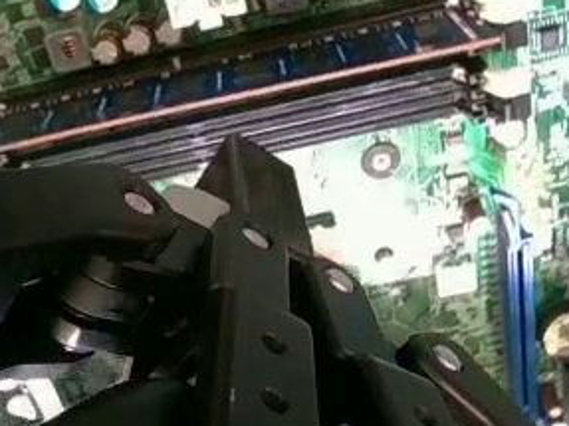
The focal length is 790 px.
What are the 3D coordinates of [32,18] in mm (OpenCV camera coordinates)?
(-69, -53, 210)

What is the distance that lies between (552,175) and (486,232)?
0.027m

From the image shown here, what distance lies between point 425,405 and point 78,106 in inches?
5.45

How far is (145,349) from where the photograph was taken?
108 mm

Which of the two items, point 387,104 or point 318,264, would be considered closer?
point 318,264

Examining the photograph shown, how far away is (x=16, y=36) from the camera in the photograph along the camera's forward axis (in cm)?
21.2

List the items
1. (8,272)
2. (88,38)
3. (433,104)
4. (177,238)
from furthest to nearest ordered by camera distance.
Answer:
(433,104), (88,38), (177,238), (8,272)

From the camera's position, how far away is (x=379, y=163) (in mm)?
244

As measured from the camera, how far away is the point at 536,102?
240 millimetres

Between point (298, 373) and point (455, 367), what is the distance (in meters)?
0.039

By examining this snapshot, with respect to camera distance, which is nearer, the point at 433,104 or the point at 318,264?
the point at 318,264

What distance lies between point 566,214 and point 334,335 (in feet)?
0.574

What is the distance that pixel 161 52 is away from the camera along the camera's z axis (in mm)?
216

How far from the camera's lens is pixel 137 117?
0.627ft

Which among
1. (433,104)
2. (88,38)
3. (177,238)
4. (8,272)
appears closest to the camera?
(8,272)

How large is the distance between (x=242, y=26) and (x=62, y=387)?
13.0 centimetres

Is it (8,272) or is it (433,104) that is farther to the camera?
(433,104)

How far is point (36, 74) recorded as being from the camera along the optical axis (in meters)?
0.218

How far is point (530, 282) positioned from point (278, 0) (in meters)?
0.131

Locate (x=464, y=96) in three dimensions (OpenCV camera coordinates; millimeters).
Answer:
(51, -33, 228)

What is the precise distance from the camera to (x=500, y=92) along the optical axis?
218 millimetres

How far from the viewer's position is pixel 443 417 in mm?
95

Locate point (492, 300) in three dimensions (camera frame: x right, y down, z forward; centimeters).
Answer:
(7.1, 3.0, 27.6)
